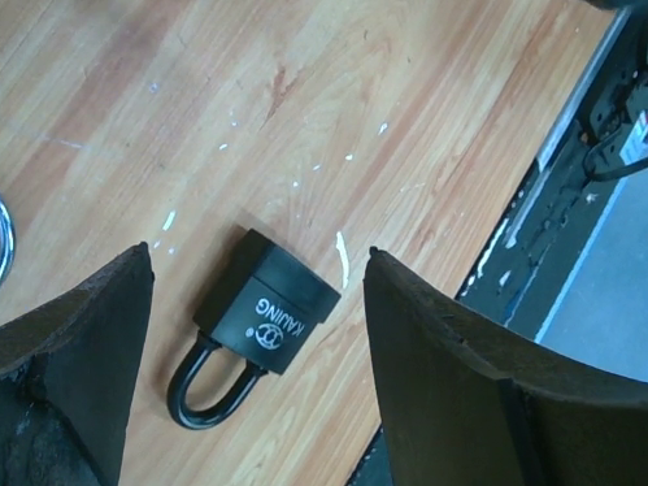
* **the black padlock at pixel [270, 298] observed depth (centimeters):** 23.9
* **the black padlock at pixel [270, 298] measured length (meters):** 0.087
